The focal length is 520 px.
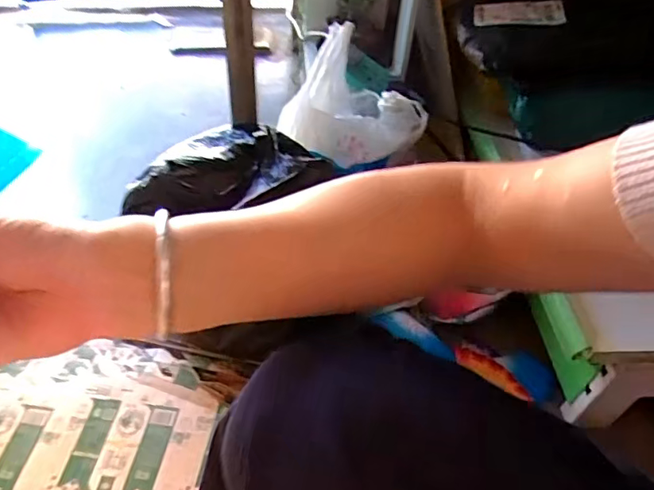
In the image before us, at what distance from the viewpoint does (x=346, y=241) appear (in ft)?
0.908

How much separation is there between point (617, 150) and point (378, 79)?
2.484ft

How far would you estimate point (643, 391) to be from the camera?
672 millimetres

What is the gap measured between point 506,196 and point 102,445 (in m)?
0.630

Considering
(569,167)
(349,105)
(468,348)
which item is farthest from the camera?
(349,105)

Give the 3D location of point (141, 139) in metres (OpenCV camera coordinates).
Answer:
(-0.423, -0.240, 1.167)

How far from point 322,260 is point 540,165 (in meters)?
0.130

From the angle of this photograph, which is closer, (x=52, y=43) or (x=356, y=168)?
(x=356, y=168)

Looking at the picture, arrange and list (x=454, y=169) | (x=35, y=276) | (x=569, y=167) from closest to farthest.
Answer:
1. (x=35, y=276)
2. (x=569, y=167)
3. (x=454, y=169)

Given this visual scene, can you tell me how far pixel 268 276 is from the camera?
10.59 inches

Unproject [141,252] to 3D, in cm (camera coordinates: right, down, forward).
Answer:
(-9.0, 0.4, 24.9)

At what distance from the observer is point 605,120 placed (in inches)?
32.14

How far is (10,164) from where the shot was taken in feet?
1.038

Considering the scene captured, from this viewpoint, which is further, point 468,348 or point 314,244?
point 468,348

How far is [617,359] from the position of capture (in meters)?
0.637

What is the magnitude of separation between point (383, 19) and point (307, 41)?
0.159 meters

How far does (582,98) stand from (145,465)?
31.02 inches

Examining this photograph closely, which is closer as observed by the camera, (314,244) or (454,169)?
(314,244)

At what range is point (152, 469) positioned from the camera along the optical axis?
0.651 meters

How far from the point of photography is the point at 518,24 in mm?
765

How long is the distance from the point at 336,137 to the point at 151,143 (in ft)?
1.663

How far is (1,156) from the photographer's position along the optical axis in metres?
0.314

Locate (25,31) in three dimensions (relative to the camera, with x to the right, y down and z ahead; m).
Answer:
(-0.938, -0.664, 1.584)
